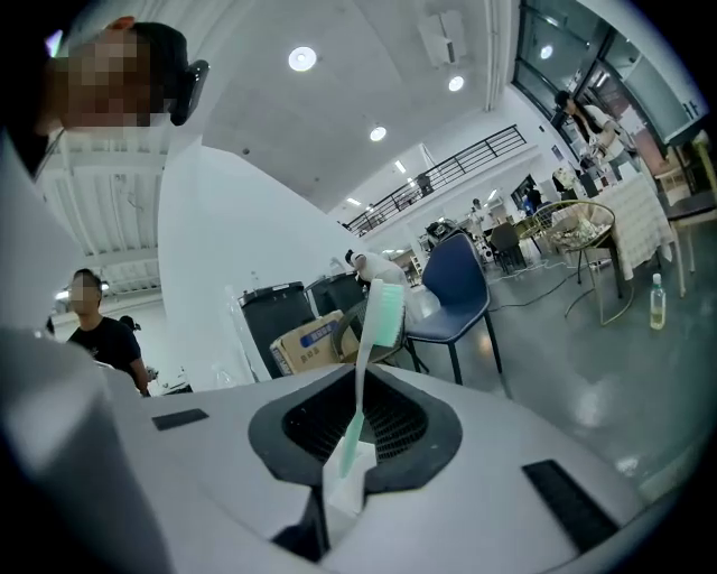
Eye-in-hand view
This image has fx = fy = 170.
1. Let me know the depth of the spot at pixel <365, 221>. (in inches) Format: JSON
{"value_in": 247.1}
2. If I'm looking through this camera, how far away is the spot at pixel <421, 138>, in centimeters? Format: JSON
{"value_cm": 461.2}
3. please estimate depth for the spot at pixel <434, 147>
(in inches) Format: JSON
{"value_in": 182.6}
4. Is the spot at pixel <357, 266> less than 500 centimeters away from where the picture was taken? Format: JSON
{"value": true}
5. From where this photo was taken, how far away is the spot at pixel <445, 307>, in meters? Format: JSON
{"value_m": 1.004}
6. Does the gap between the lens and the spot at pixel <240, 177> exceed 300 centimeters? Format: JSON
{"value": false}
